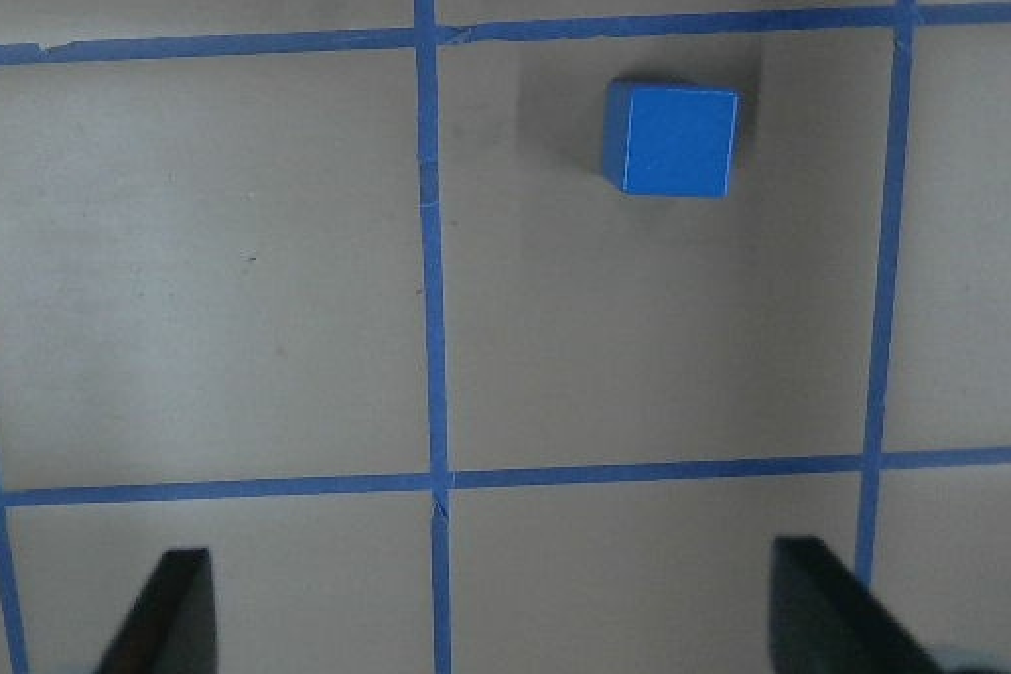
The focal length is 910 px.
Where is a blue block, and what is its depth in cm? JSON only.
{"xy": [671, 133], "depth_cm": 41.3}
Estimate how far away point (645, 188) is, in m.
0.418
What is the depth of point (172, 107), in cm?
45.8
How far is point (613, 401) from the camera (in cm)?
49.4
